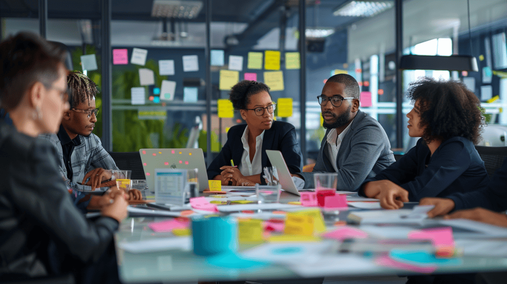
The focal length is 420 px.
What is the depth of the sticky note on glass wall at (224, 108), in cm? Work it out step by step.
Endpoints: (225, 99), (225, 117)
Real size ≈ 22.9 cm
Apparent size = 117 - 99 = 18 px
Distance = focal length × real size / apparent size = 420 × 22.9 / 18 = 534.3 cm
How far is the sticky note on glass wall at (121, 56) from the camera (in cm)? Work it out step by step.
Endpoints: (120, 48), (120, 64)
Real size ≈ 18.5 cm
Apparent size = 64 - 48 = 16 px
Distance = focal length × real size / apparent size = 420 × 18.5 / 16 = 485.6 cm
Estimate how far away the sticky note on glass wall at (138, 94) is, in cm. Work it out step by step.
Endpoints: (138, 87), (138, 104)
Real size ≈ 21.0 cm
Apparent size = 104 - 87 = 17 px
Distance = focal length × real size / apparent size = 420 × 21.0 / 17 = 518.8 cm
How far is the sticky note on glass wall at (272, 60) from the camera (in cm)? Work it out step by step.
Endpoints: (272, 50), (272, 70)
Real size ≈ 24.3 cm
Apparent size = 70 - 50 = 20 px
Distance = focal length × real size / apparent size = 420 × 24.3 / 20 = 510.3 cm
